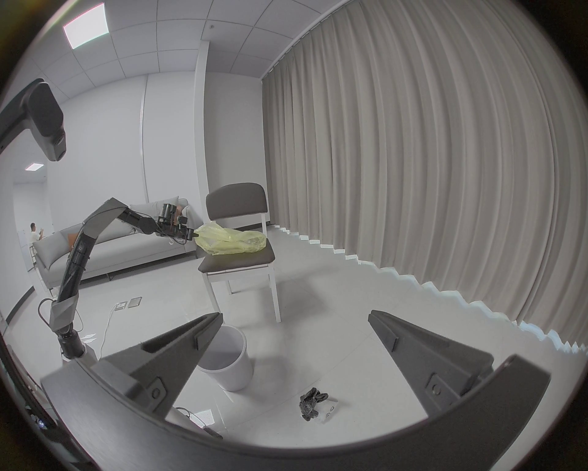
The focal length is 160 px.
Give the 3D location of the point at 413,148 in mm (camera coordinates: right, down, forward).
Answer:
(848, -612, 861)

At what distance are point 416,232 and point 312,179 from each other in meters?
1.31

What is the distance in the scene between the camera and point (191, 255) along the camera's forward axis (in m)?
1.91

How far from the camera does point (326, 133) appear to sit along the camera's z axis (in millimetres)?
1550

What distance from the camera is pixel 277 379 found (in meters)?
0.55

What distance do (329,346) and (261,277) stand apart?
84.2 cm

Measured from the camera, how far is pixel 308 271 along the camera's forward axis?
144.1cm

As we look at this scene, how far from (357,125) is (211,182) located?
227.9 centimetres

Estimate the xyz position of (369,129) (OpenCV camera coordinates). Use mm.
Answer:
(647, -903, 1114)

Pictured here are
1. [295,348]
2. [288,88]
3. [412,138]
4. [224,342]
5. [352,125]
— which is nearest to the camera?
[224,342]

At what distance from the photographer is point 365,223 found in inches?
54.46

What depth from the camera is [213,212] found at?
941 mm

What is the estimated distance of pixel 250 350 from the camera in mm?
701

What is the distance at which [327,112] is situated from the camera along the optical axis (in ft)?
4.77

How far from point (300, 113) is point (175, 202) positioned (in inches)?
82.76

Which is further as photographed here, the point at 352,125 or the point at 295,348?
the point at 352,125

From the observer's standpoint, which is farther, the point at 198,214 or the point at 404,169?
the point at 198,214

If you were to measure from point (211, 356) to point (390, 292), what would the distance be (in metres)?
1.20

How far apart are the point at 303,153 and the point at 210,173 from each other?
154.9 cm

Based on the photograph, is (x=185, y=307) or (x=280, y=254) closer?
(x=185, y=307)

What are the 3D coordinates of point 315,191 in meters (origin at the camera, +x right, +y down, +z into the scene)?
(0.278, -0.552, 1.928)

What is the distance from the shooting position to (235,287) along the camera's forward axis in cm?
124.3

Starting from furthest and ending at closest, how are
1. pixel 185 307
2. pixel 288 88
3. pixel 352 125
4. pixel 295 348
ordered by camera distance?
pixel 288 88
pixel 352 125
pixel 185 307
pixel 295 348
